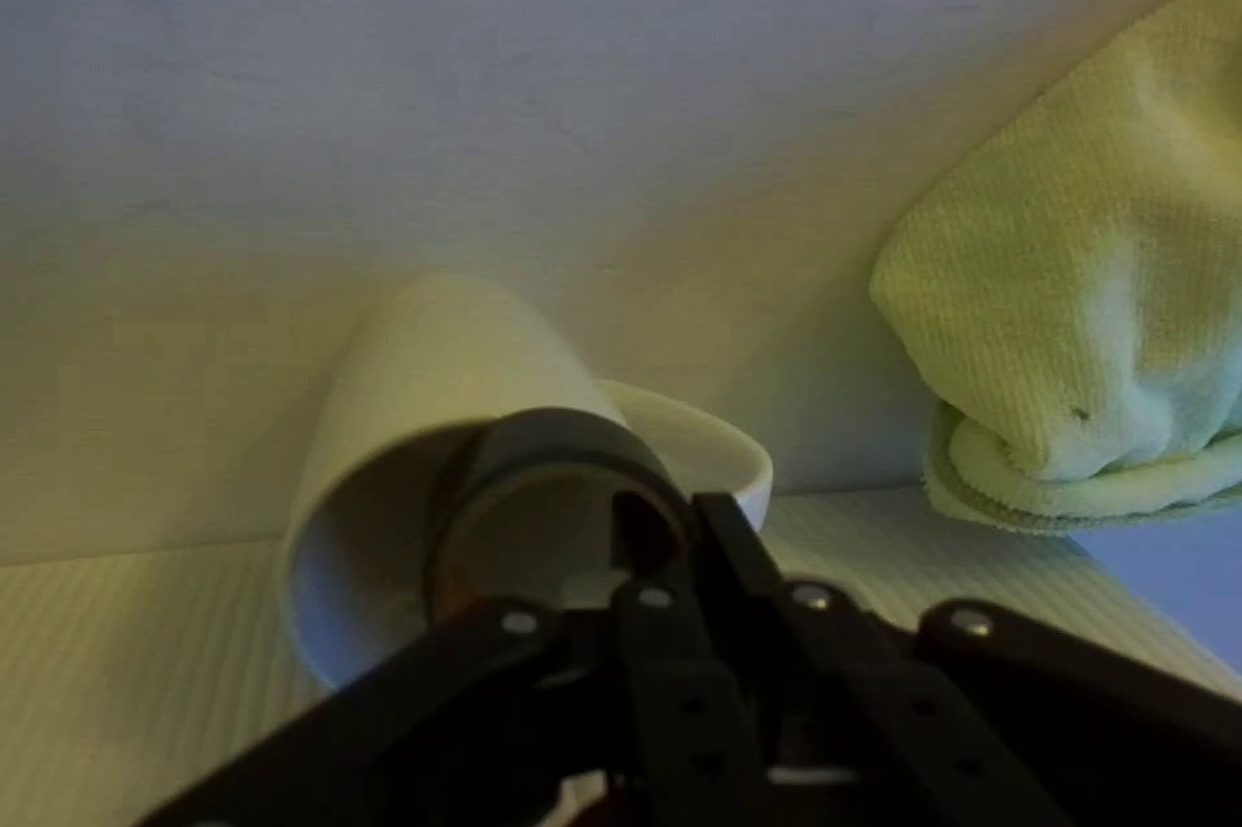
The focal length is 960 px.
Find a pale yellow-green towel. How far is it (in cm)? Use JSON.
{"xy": [1108, 271], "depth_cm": 24.1}
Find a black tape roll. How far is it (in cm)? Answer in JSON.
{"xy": [537, 446], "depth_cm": 16.3}
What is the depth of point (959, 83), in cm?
26.2
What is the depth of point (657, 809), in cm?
8.1
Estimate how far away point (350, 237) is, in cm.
26.5
